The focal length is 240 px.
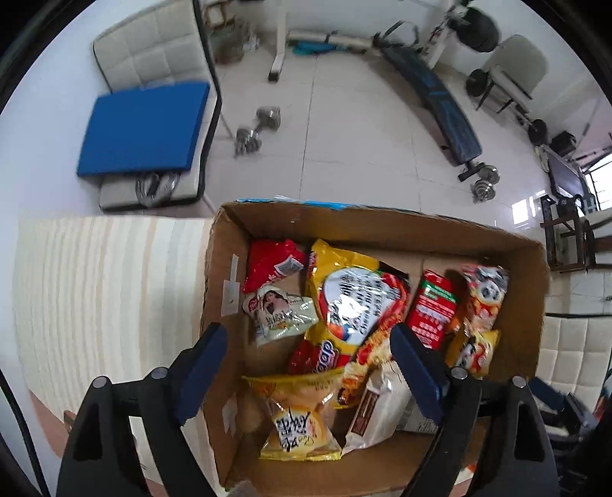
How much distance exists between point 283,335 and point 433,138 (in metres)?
1.336

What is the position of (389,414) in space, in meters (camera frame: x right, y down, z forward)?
(0.078, 0.149, 0.179)

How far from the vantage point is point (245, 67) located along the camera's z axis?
107.8 cm

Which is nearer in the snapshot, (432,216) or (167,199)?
(432,216)

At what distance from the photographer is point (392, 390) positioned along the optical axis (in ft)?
0.583

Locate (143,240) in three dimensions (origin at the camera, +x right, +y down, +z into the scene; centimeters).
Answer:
(-20.8, -2.4, 24.6)

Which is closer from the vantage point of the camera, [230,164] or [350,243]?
[350,243]

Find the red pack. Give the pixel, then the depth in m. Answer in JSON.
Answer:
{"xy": [270, 262], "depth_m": 0.208}

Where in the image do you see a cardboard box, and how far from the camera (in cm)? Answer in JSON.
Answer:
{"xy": [375, 222], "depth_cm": 16.1}

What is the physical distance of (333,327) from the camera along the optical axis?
0.643 feet

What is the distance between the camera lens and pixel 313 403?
6.76 inches

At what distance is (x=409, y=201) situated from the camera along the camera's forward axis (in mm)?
1006

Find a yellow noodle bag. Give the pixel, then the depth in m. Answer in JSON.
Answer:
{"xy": [356, 302], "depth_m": 0.202}

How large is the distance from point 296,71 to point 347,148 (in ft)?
2.126

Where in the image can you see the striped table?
(96, 298)

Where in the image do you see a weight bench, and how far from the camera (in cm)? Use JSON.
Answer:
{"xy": [440, 103], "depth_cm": 86.0}

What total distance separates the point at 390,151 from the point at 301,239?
1047 mm

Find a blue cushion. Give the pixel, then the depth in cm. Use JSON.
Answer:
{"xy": [145, 126], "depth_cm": 47.3}

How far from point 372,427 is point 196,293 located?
0.234 m

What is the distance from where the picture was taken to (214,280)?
14.4 cm

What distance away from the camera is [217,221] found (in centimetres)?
13.8

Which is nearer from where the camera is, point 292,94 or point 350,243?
point 350,243

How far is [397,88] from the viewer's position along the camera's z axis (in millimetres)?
1070
